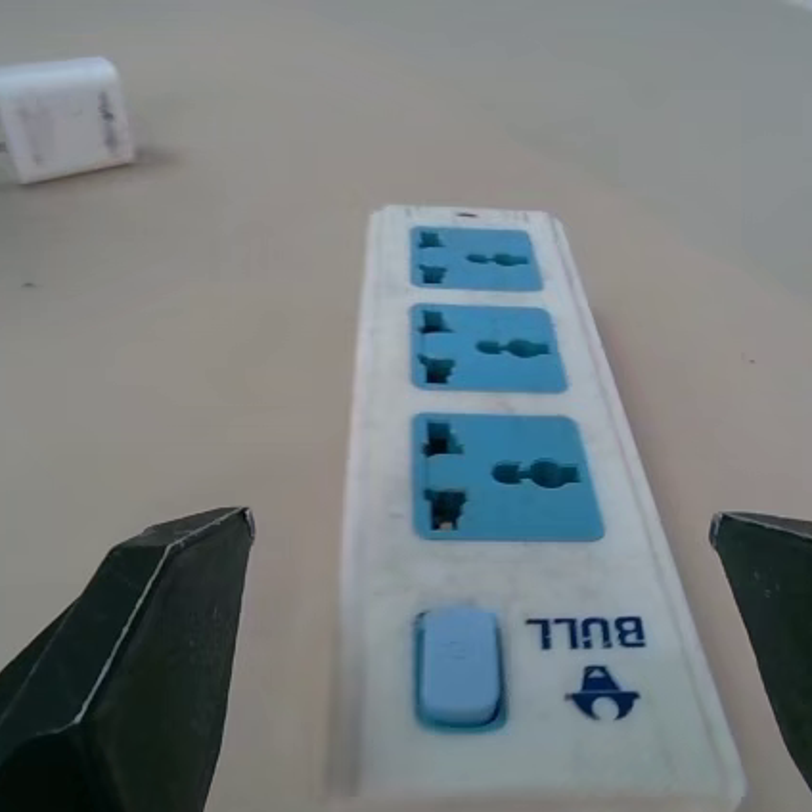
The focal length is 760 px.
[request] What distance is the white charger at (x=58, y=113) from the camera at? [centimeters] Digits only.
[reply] 27.1
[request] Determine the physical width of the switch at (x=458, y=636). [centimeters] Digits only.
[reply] 1.1
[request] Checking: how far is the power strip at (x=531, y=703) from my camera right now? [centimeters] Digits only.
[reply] 10.1
